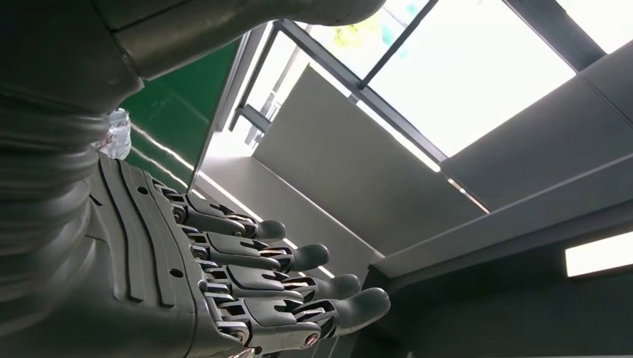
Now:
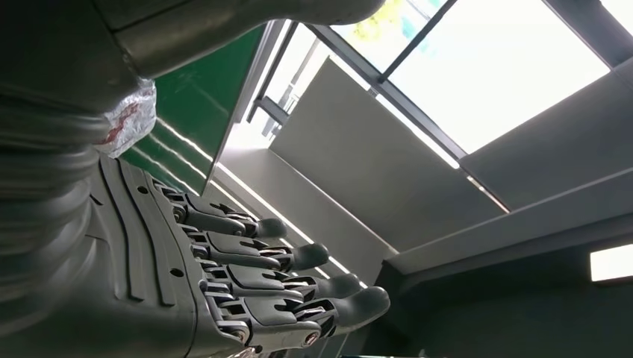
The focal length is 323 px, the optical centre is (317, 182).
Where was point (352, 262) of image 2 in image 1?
[338, 268]
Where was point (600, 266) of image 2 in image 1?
[575, 262]
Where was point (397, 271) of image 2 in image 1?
[383, 275]
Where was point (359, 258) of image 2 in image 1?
[345, 263]
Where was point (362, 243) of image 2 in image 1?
[348, 248]
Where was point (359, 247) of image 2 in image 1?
[345, 253]
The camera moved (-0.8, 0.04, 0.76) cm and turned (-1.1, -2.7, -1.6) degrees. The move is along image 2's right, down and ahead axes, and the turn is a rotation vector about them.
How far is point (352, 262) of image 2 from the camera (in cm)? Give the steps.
In image 1: (338, 268)
Lens distortion: small
Corrected for the turn = (338, 268) rotated by (1.1, 2.7, 1.6) degrees = (351, 262)
Disparity in x = 351 - 352 = -1 px, too small to triangulate
Depth by eye: about 382.1 cm
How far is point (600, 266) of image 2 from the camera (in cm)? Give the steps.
In image 1: (575, 262)
Lens distortion: small
Corrected for the turn = (575, 262) rotated by (1.1, 2.7, 1.6) degrees = (597, 266)
Disparity in x = 597 - 600 = -3 px, too small to triangulate
Depth by eye: about 156.8 cm
